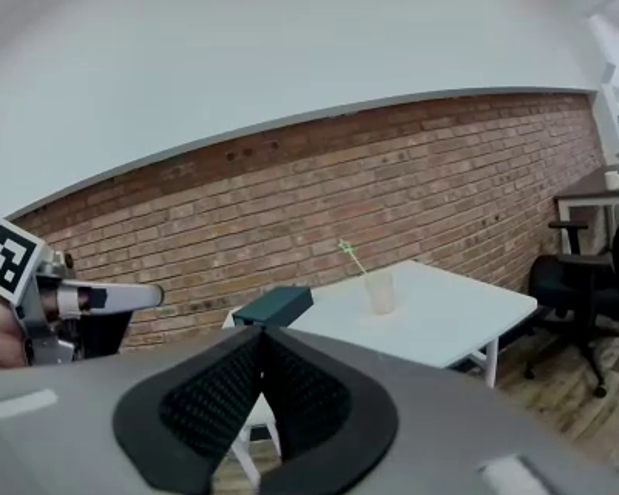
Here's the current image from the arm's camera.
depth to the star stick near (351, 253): 98.4 cm
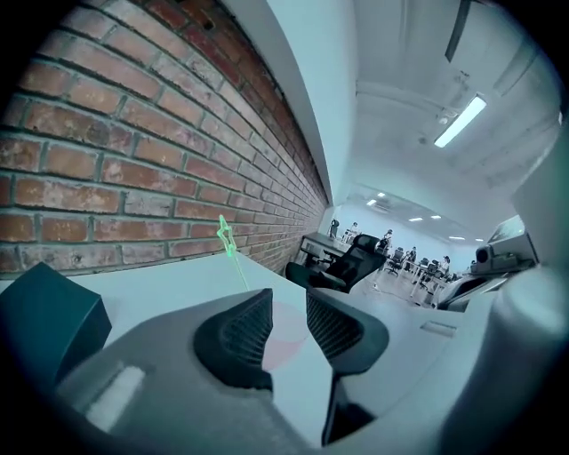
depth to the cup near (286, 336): 15.0 cm
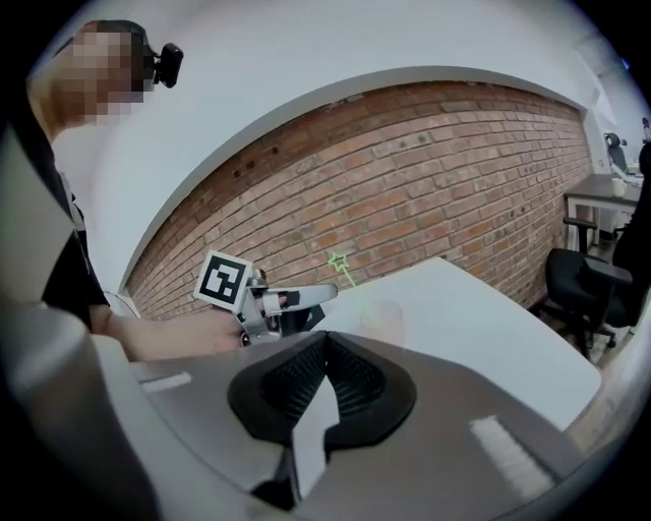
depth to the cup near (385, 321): 24.7 cm
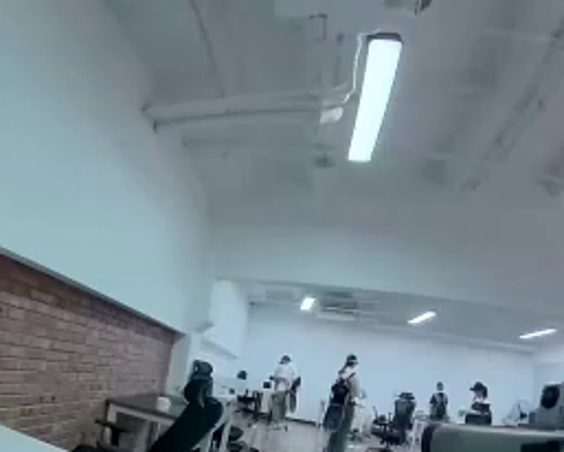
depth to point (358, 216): 383.7 cm
